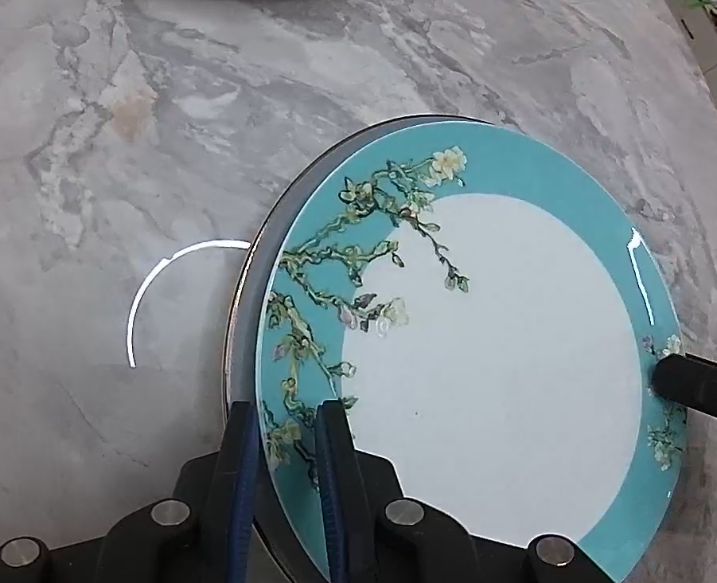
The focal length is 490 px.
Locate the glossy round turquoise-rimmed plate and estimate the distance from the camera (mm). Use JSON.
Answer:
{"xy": [492, 357], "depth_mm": 170}

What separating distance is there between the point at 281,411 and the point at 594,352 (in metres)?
0.136

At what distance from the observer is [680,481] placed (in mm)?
225

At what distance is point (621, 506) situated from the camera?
174 millimetres

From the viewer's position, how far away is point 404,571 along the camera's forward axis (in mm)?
69

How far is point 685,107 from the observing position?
1.089 feet

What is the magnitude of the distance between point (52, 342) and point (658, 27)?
1.750 ft

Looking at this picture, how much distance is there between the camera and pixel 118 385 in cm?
13.0

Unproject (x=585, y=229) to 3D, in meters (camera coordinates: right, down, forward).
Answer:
(0.101, -0.027, 0.200)

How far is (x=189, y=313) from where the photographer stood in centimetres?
14.4

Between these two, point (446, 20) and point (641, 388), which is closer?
point (641, 388)

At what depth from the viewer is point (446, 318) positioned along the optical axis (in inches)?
6.50

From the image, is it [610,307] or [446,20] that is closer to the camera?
[610,307]

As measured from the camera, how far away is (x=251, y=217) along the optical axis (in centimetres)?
15.8

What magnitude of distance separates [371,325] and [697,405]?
0.486ft

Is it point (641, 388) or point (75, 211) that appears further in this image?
point (641, 388)

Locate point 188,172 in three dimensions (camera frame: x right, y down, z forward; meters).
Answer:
(-0.056, -0.040, 0.153)

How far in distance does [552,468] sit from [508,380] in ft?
0.133
